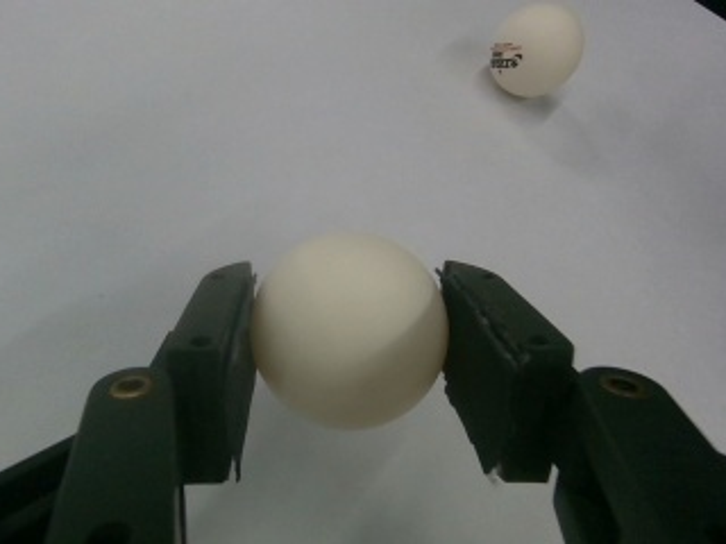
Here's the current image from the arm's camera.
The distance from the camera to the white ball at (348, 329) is 0.08 meters.
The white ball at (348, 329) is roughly 0.04 meters across.
